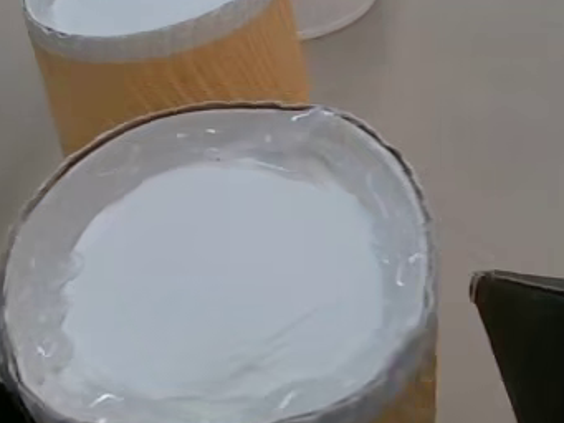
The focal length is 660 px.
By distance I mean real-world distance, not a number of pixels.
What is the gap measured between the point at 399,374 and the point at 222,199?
33 millimetres

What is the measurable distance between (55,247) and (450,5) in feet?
0.757

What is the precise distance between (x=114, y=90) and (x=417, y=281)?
0.258 ft

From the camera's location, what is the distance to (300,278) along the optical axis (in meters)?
0.075

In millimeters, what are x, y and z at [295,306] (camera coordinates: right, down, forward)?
(1, 11, 72)

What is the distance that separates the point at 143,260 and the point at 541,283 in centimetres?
5.2

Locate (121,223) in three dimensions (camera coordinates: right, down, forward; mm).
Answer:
(-21, 2, 83)

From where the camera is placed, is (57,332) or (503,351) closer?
(57,332)

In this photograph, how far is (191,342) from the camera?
69mm

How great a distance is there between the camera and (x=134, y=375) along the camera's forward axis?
0.066 metres

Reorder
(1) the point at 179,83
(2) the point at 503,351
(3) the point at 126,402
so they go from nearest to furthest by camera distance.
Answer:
(3) the point at 126,402
(2) the point at 503,351
(1) the point at 179,83

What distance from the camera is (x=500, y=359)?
9.7cm

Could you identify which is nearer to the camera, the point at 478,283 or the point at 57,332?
the point at 57,332

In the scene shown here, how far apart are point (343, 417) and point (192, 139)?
0.046 metres

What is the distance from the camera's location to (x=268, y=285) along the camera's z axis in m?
0.075

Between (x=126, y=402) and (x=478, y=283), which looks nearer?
(x=126, y=402)

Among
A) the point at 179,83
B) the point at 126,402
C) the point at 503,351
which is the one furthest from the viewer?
the point at 179,83

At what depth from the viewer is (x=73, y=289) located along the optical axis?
0.242ft

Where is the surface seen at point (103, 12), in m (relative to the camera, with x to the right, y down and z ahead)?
(-0.035, -0.039, 0.127)

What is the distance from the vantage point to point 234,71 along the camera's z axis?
0.421ft

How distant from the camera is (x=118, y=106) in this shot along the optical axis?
0.420 ft

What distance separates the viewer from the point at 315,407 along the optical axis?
0.205ft
